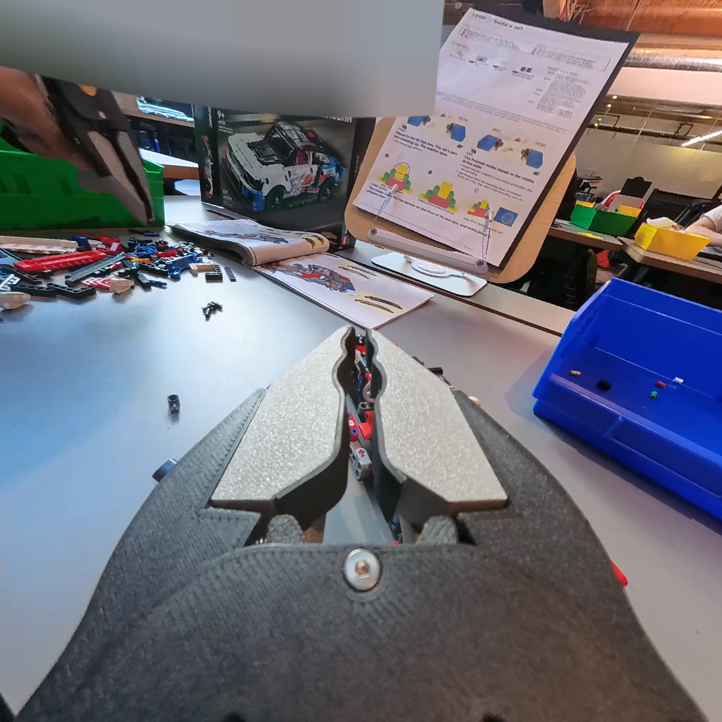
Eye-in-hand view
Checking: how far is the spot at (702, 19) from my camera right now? 404.8 centimeters
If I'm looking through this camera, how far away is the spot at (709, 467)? 21.8 centimeters
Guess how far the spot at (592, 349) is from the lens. 46.1 centimeters
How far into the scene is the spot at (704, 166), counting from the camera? 449.4 centimeters
